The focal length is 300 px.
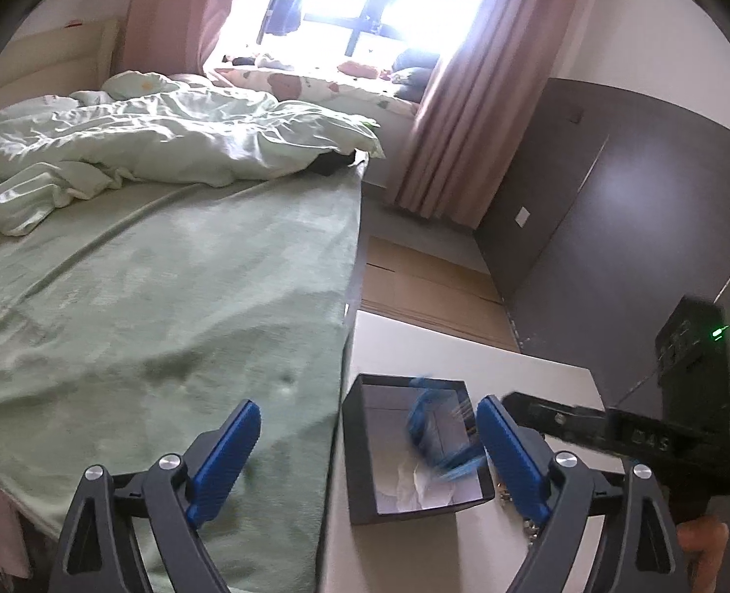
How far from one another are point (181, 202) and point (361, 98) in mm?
1372

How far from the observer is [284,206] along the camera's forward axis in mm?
535

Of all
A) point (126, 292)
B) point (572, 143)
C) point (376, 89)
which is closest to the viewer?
point (126, 292)

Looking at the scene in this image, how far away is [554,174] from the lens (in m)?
1.127

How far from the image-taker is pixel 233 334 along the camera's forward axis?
0.961 ft

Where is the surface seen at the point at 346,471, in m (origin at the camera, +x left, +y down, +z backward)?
(0.017, 0.150, -0.228)

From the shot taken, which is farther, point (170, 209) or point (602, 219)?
point (602, 219)

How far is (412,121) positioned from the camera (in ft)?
4.862

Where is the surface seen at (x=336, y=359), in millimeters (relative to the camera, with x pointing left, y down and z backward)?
(31, 68, -325)

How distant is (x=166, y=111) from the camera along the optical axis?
69.4 cm

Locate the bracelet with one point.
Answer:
(435, 435)

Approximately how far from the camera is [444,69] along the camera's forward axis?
1.159m

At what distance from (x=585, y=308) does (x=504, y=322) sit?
45.5 centimetres

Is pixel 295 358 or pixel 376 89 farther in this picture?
pixel 376 89

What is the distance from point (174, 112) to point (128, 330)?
88.5 centimetres

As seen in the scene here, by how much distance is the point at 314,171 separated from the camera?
0.699m

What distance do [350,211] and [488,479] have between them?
0.543 meters

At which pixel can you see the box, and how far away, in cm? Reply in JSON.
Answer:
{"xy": [413, 445], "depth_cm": 22.0}

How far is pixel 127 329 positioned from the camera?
0.819 feet
